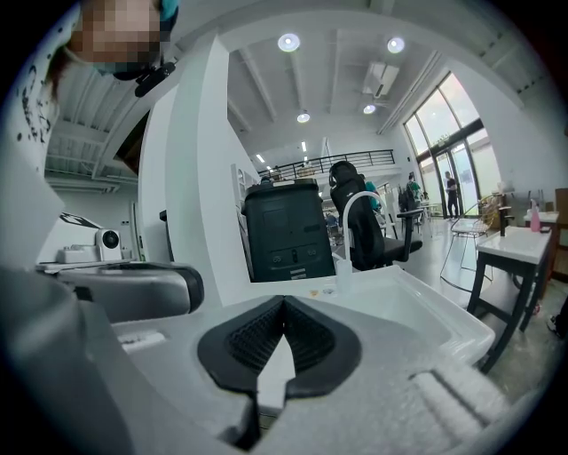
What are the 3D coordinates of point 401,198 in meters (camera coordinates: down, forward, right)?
(-1.109, 4.125, 4.433)

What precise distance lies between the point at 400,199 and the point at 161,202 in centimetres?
651.9

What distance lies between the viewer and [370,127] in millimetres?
4573

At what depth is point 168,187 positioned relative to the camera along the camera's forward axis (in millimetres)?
425

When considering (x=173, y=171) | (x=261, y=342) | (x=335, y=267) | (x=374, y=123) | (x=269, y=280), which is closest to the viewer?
(x=261, y=342)

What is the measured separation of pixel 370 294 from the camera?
395 mm

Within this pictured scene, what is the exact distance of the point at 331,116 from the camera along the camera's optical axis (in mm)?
4617

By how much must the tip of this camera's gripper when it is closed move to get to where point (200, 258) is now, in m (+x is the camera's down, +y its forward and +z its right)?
(0.055, 0.312, -0.295)

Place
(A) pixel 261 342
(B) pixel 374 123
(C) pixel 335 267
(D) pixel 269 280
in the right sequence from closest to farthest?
1. (A) pixel 261 342
2. (D) pixel 269 280
3. (C) pixel 335 267
4. (B) pixel 374 123

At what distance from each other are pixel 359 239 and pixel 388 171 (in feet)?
20.26

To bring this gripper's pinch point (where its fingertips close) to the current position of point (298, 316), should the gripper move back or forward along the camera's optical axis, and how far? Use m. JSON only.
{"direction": "back", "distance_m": 0.025}

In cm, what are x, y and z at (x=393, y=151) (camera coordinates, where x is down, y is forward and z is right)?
(-339.6, 453.0, 480.8)

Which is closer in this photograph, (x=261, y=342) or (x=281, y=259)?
(x=261, y=342)

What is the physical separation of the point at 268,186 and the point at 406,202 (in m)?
5.50

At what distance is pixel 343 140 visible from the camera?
5.08 meters

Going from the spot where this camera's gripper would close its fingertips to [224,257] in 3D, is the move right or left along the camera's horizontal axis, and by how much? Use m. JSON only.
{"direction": "left", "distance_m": 0.232}

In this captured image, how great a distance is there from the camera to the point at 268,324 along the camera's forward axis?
82 mm

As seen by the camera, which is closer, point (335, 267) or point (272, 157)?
point (335, 267)

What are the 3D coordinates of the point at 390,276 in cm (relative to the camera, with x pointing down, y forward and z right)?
(19.6, 43.4, 41.8)

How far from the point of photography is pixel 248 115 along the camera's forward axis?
171.80 inches

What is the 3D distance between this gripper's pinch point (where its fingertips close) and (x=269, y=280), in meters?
0.78

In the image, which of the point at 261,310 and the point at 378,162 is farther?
the point at 378,162

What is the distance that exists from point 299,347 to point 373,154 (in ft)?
23.25

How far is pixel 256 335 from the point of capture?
71 mm

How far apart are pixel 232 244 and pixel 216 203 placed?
19.0cm

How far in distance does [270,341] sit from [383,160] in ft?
23.89

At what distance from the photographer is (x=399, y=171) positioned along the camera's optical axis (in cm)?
461.9
